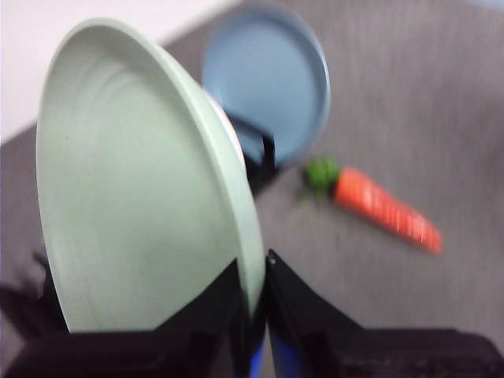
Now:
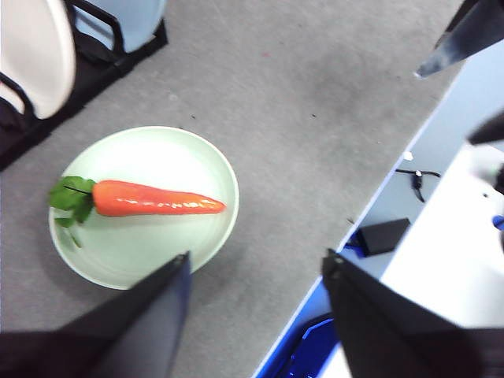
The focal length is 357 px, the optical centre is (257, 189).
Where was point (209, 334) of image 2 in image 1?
out of view
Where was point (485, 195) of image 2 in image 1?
out of view
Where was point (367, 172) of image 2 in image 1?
out of view
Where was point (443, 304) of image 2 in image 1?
out of view
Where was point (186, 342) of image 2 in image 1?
out of view
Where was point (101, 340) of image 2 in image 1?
on the gripper
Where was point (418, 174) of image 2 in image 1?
out of view
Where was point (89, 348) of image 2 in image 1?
on the gripper
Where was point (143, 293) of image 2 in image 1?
on the gripper
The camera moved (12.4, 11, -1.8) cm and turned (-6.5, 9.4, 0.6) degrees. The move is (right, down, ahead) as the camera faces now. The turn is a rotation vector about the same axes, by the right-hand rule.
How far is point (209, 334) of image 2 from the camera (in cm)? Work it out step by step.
In image 1: out of view, so can't triangulate
Depth by eye ≈ 36.2 cm
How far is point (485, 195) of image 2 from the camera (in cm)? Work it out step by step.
In image 1: out of view, so can't triangulate
Depth by eye ≈ 45.7 cm
